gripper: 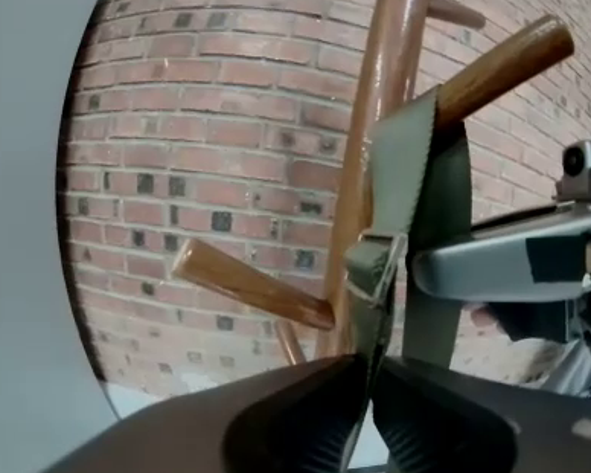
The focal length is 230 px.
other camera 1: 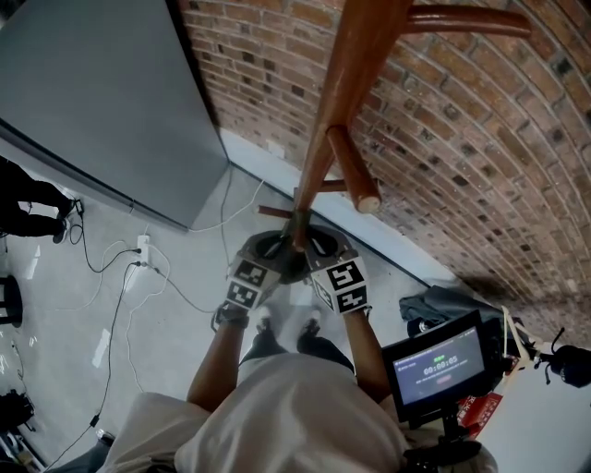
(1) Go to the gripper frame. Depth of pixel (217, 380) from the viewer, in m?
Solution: 0.595 m
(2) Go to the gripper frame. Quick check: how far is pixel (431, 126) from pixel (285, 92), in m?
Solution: 0.409 m
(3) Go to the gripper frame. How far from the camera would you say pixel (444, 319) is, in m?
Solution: 0.094 m
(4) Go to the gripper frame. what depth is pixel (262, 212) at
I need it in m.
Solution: 0.473 m
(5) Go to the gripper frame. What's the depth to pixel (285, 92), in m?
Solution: 0.415 m
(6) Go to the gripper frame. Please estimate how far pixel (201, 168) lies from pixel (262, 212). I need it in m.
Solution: 0.151 m
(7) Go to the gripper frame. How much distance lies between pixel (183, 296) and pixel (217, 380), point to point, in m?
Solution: 0.266 m
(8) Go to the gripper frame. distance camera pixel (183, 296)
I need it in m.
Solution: 0.532 m
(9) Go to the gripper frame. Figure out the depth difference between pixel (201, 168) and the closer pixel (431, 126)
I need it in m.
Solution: 0.377 m
